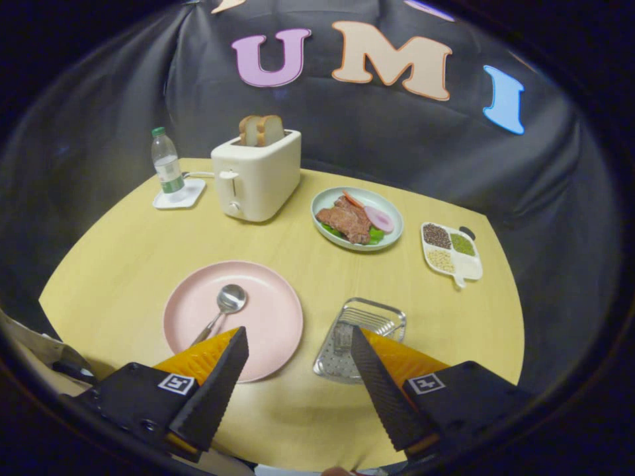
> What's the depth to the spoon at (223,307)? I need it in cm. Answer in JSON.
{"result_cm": 28.9}
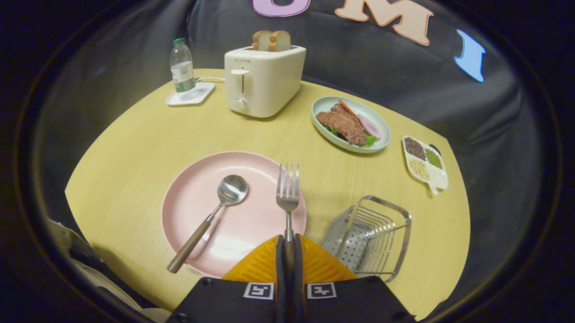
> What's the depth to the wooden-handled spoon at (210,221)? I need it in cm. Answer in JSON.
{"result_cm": 20.6}
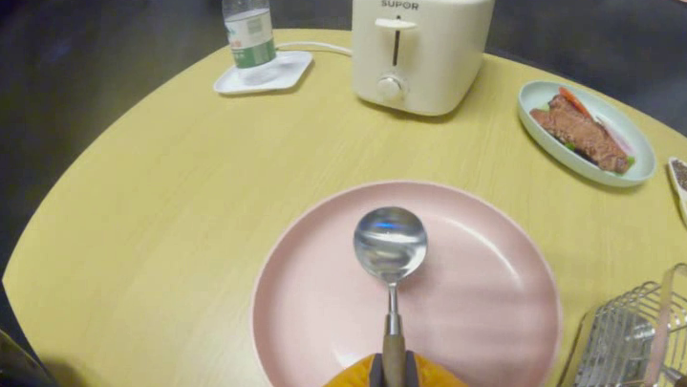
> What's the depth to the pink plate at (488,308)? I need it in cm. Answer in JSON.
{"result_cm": 19.6}
